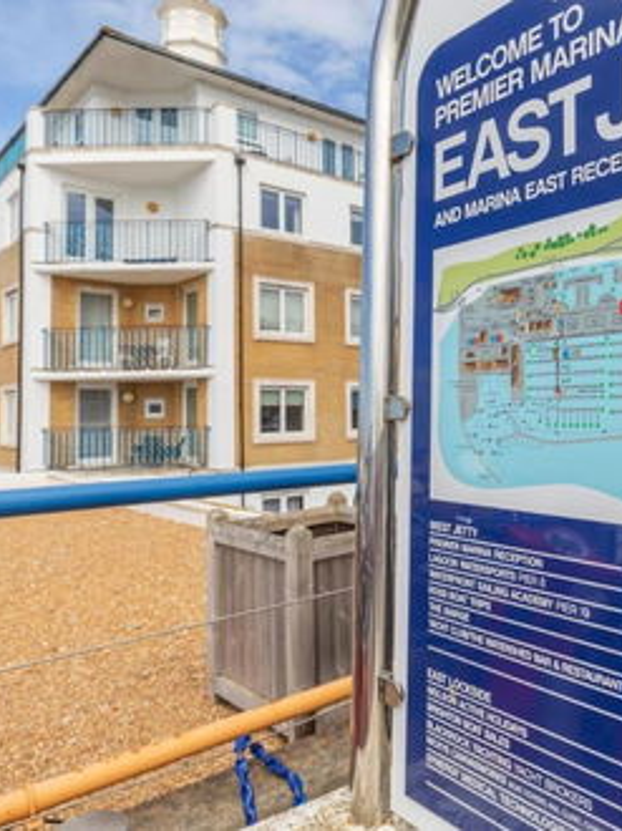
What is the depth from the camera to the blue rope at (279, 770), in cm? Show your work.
Edge pixels: (237, 738), (258, 821)
Real size across the line of sight ≈ 27.2 cm
Size in the image = √((258 - 237)² + (821 - 738)²) = 86 px
Focal length ≈ 700 px
Distance = focal length × real size / size in the image = 700 × 27.2 / 86 = 221.4 cm
